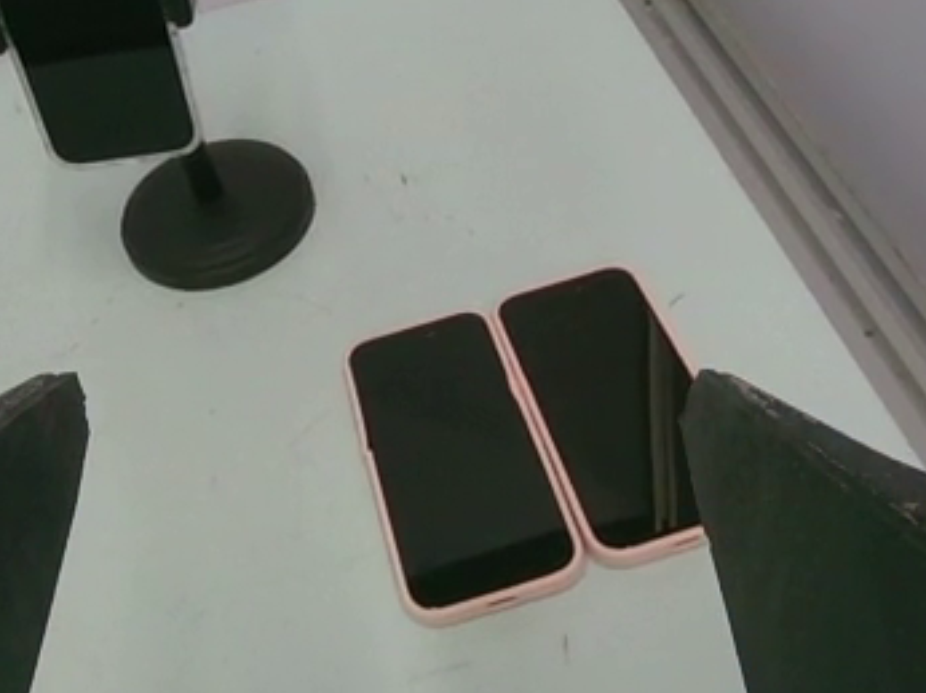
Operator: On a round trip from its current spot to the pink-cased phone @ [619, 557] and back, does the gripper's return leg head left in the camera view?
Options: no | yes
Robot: yes
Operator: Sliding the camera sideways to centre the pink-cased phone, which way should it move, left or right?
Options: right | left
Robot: right
